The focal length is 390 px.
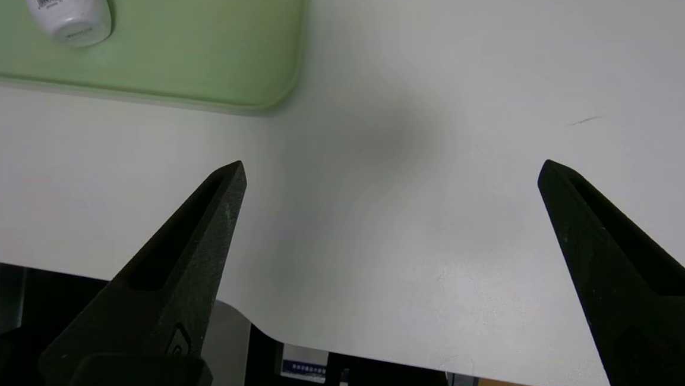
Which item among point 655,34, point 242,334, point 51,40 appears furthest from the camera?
point 242,334

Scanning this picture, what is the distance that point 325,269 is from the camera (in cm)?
28.5

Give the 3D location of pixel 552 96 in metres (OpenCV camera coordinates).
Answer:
(0.142, -0.065, 0.253)

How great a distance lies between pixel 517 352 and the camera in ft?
0.88

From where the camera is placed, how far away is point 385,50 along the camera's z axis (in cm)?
26.7

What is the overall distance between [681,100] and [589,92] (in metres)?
0.06

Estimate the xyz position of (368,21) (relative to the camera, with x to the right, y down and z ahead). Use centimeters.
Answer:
(1.8, -12.0, 26.8)

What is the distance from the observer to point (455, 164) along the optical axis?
26.6cm

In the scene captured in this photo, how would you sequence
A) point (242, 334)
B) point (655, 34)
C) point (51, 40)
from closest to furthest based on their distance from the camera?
point (655, 34), point (51, 40), point (242, 334)

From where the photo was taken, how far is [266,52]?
278 millimetres

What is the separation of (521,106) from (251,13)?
7.90 inches

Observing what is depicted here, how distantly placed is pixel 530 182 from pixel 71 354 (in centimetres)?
26.3

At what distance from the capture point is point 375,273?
27.9cm

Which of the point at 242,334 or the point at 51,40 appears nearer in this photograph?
the point at 51,40

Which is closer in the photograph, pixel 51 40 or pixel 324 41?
pixel 324 41

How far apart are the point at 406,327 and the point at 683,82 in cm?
24.8

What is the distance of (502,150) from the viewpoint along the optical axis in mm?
260

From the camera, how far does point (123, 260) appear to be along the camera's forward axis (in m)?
0.31

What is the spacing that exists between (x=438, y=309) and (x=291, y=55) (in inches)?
8.25

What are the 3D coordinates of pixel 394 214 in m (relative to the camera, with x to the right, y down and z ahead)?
(0.038, 0.015, 0.274)

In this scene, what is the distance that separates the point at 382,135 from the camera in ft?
0.89

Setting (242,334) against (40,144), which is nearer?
(40,144)

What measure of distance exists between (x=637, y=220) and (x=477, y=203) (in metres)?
0.11
